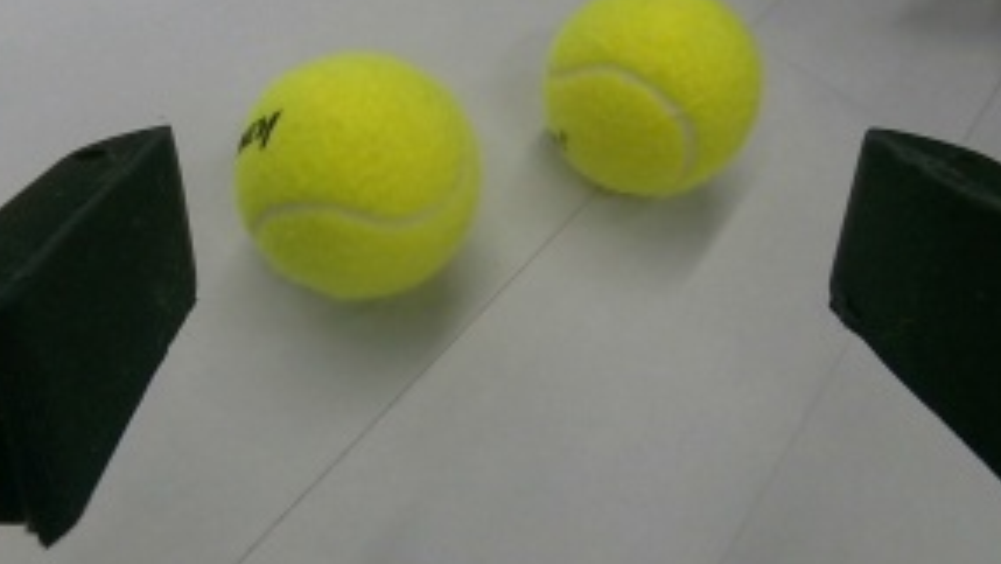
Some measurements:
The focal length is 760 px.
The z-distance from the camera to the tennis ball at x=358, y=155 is 0.18 metres.
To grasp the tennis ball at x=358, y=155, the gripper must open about 0.06 metres.
